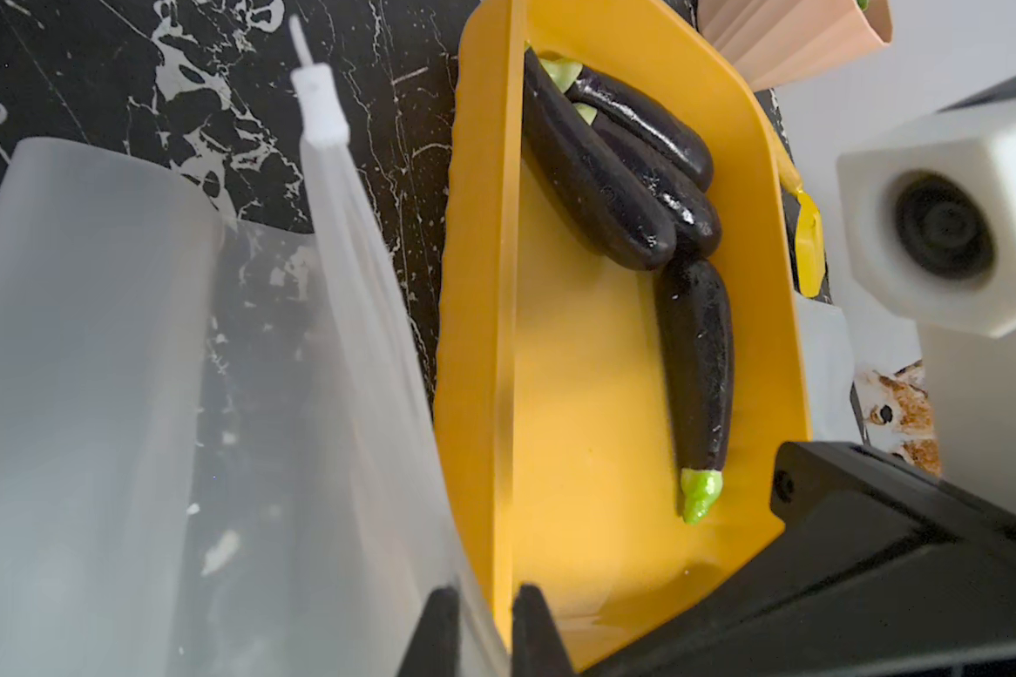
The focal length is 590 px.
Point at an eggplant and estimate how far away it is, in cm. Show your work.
Pixel: (619, 217)
Endpoints: (554, 191), (607, 146)
Size in the image = √((607 - 554)² + (191 - 146)²) = 70 px
Real size ≈ 3.8 cm
Distance from the camera = focal length · real size / size in the image = 590 · 3.8 / 70 = 32.0 cm
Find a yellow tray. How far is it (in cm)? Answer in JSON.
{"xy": [549, 362], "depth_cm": 32.0}
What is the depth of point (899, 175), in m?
0.089
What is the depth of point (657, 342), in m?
0.390
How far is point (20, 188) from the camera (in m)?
0.187
